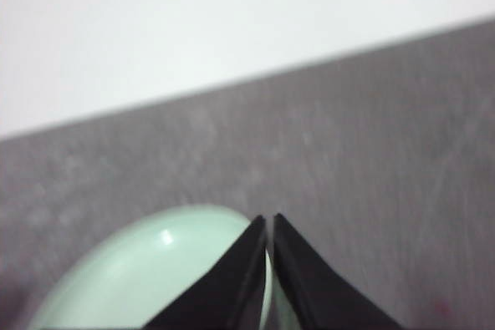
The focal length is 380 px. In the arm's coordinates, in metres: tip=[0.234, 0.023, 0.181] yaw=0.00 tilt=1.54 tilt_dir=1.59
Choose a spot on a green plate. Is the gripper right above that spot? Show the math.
Green plate: at (145, 272)
Spot straight below the gripper: below the picture
Offset right in the picture: about -0.168 m
Offset up in the picture: about 0.174 m
Picture right, in the arm's axes = (cos(yaw), sin(yaw)) = (cos(0.00), sin(0.00)) = (1.000, 0.000)
Picture up, in the arm's axes = (-sin(yaw), cos(yaw)) = (0.000, 1.000)
Move = offset right * picture right + offset up * picture up = -0.168 * (1.000, 0.000) + 0.174 * (0.000, 1.000) = (-0.168, 0.174) m
Target = tip + move = (0.234, 0.023) + (-0.168, 0.174) = (0.066, 0.197) m
Distance to move = sqrt((-0.168)^2 + 0.174^2) = 0.242 m
Lined up (within 0.02 m)? 0.242 >= 0.02, so no
